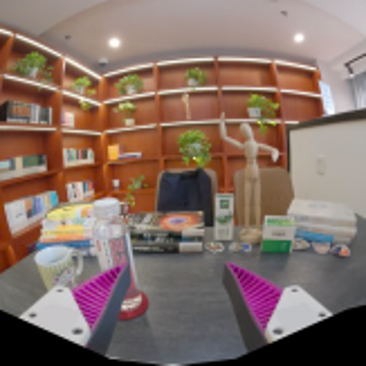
What's the length of the vector from the pale cup at [52, 266] to the wooden mannequin at [250, 162], in millimeters?
Answer: Just about 494 mm.
Give me the depth of the grey table at [173, 315]. Give it in millimeters.
Answer: Somewhere near 263 mm.
The wooden mannequin at [250, 162] vs the potted plant at [194, 151]: is the first one nearer the camera?
Answer: Yes
The surface at [149, 97] and the potted plant at [194, 151]: distance, in millimeters?
Answer: Estimated: 956 mm.
